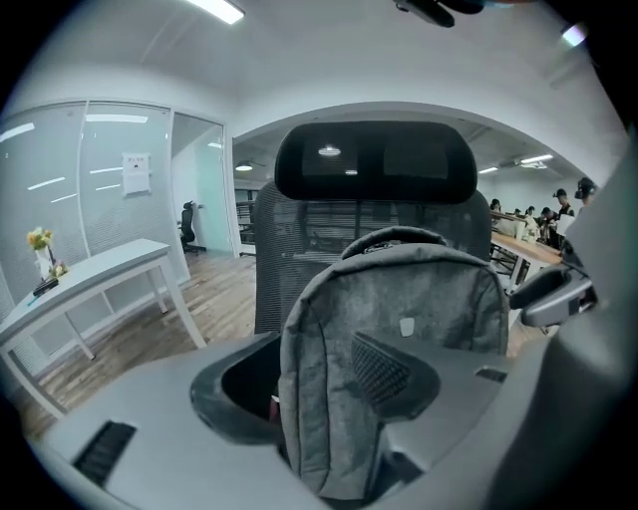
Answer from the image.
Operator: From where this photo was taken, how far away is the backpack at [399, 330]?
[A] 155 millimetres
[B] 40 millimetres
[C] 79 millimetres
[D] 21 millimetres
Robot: A
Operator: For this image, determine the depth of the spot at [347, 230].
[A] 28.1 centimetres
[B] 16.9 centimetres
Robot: A
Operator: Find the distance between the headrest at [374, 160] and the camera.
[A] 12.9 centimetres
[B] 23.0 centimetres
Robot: B
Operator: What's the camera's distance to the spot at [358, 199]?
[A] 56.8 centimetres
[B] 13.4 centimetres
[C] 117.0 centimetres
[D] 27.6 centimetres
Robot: D
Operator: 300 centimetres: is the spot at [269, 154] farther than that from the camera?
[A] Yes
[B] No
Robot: A
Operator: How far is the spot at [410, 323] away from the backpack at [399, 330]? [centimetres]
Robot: 1.6 centimetres
